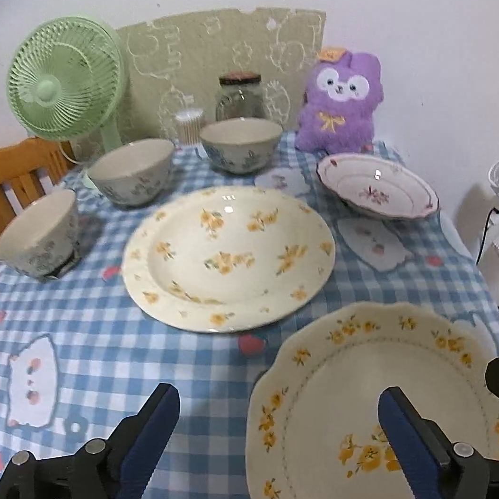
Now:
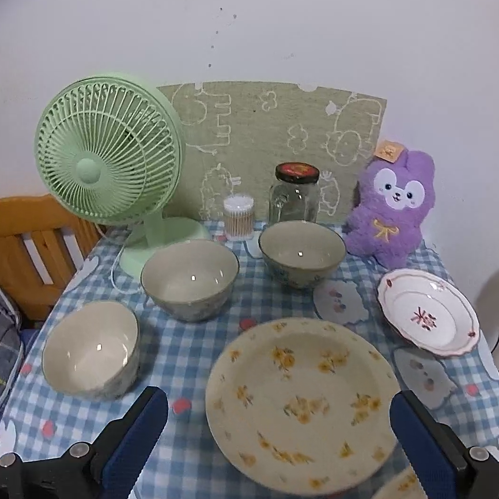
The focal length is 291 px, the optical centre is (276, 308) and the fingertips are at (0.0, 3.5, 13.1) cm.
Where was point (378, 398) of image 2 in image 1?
[305, 245]
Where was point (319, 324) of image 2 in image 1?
[249, 188]
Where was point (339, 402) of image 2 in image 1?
[265, 255]
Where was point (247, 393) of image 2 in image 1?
[169, 249]
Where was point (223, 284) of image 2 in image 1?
[154, 160]
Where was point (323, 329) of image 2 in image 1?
[253, 192]
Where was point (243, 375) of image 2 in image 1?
[167, 233]
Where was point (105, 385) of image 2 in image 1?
[37, 243]
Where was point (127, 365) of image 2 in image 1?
[58, 227]
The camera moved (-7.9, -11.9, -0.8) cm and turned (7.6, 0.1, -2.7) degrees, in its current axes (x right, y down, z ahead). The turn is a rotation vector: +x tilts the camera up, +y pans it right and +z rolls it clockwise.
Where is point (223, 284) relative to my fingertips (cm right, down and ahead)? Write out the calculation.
Match in image 1: (154, 160)
Lens distortion: too large to triangulate
Depth: about 38.1 cm
Right of the camera = (x - centre x) * depth / focal length = (223 - 276) * 38.1 / 291 = -6.9 cm
Down from the camera = (y - centre y) * depth / focal length = (284 - 308) * 38.1 / 291 = -3.1 cm
From the fingertips = (right, down, depth) - fingertips = (-6.9, -3.1, 38.1) - (0.0, 3.5, 13.1) = (-6.9, -6.6, 25.0) cm
Between the fingers? no
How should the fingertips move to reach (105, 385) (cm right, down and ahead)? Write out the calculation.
Match in image 1: (37, 243)
Lens distortion: too large to triangulate
Depth: about 22.7 cm
Right of the camera: about -15.8 cm
Down from the camera: about 7.0 cm
From the fingertips = (right, down, depth) - fingertips = (-15.8, 7.0, 22.7) - (0.0, 3.5, 13.1) = (-15.8, 3.5, 9.6) cm
Between the fingers? no
